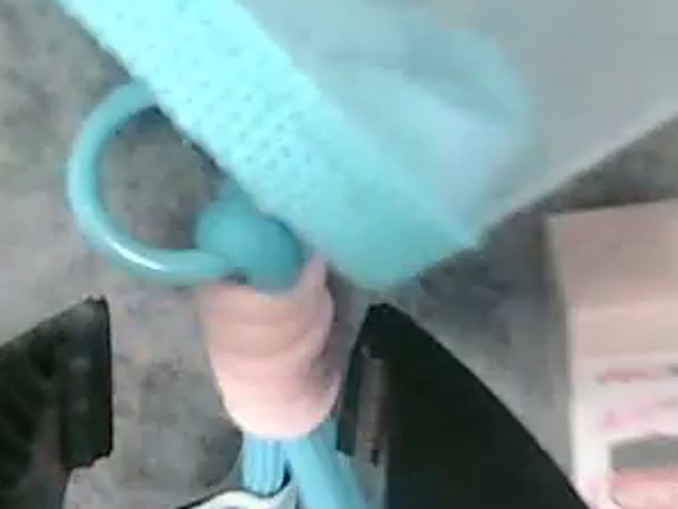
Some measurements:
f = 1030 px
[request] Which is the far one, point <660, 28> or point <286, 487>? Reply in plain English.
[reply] For point <660, 28> versus point <286, 487>, the deeper object is point <286, 487>.
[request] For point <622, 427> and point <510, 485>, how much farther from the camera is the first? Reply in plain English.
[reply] Subtracting the depth of point <510, 485> from that of point <622, 427> gives 3 centimeters.
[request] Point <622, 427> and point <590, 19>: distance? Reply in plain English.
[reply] Measured in 3D, the distance from point <622, 427> to point <590, 19> is 5 centimeters.
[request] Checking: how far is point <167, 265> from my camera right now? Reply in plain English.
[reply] From where the picture was taken, point <167, 265> is about 12 centimeters away.
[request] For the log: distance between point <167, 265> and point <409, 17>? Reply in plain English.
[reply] The segment joining point <167, 265> and point <409, 17> has a length of 4 centimeters.
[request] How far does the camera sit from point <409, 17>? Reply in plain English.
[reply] In camera coordinates, point <409, 17> has a depth of 12 centimeters.
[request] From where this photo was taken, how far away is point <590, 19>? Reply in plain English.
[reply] Point <590, 19> sits 12 centimeters from the camera.
